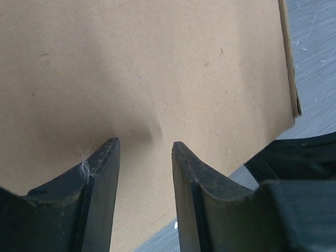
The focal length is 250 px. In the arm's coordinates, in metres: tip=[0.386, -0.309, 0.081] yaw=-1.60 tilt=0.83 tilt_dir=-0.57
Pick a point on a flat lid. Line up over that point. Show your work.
Flat lid: pixel (134, 54)
Going straight down, the gripper lands at: (132, 136)
Gap right in the picture ≈ 0.004 m
Gap up in the picture ≈ 0.051 m
Picture right, in the arm's axes = (cos(yaw), sin(yaw)) = (cos(-1.60), sin(-1.60)) = (-0.029, -1.000)
Picture up, in the arm's axes = (-sin(yaw), cos(yaw)) = (1.000, -0.029)
Move = gap right × picture right + gap up × picture up = 0.004 × (-0.029, -1.000) + 0.051 × (1.000, -0.029) = (0.051, -0.005) m
Goal = tip + move = (0.386, -0.309) + (0.051, -0.005) = (0.437, -0.314) m
Length of the move = √(0.051² + (-0.005)²) = 0.051 m
Lined up before the move (within 0.02 m)? 0.051 ≥ 0.02, so no
